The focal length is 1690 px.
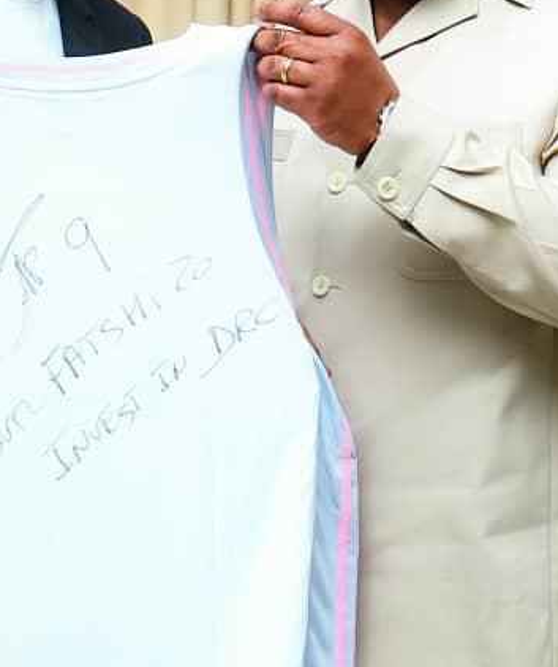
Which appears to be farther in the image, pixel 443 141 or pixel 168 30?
pixel 168 30

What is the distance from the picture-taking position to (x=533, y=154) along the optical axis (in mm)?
1629

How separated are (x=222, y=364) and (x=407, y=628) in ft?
1.03

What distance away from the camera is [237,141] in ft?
5.15

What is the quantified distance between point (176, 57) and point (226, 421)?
0.34 meters

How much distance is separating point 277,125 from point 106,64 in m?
0.35

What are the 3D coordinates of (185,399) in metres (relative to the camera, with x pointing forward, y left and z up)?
(1.55, 0.09, -0.06)

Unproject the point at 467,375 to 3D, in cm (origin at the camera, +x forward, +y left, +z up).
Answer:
(163, -18, -4)

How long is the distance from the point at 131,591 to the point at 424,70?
0.59m

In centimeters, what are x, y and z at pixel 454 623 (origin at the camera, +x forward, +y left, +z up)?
(163, -16, -27)

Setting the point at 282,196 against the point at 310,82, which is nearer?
the point at 310,82

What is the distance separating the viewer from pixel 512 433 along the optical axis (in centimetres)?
162

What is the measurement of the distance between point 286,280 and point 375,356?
0.13m

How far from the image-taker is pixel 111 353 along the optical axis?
153cm

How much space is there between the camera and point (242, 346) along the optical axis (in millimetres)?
1567

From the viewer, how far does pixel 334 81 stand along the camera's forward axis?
1.49 m

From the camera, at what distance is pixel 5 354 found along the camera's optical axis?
1496mm

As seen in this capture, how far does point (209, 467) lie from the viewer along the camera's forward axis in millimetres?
1562

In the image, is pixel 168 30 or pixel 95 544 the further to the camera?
pixel 168 30

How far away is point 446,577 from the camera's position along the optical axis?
1.63 m

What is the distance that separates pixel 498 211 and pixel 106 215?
350 mm

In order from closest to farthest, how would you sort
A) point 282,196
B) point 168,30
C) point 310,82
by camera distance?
point 310,82 → point 282,196 → point 168,30

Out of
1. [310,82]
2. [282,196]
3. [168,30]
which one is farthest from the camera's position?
[168,30]
